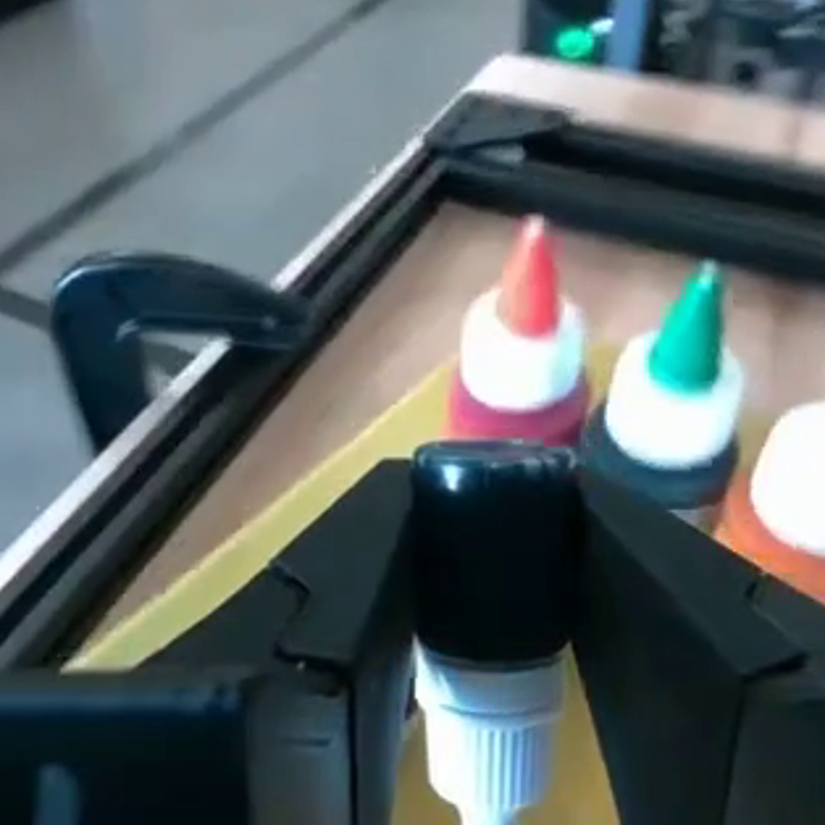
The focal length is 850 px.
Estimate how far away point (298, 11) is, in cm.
308.0
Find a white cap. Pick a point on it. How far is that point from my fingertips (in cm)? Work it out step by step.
Where the fingertips would meet: at (502, 509), depth ~ 11.0 cm
White cap: at (490, 708), depth ~ 9.5 cm
Forward = object depth - fingertip depth = 9.5 - 11.0 = -1.5 cm
Right of the fingertips ~ -0.3 cm
Down from the fingertips ~ 2.0 cm
Distance = sqrt(forward**2 + right**2 + down**2) = sqrt((-1.5)**2 + (-0.3)**2 + 2.0**2) = 2.5 cm
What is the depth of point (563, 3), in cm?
175.4
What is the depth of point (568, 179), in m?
0.404
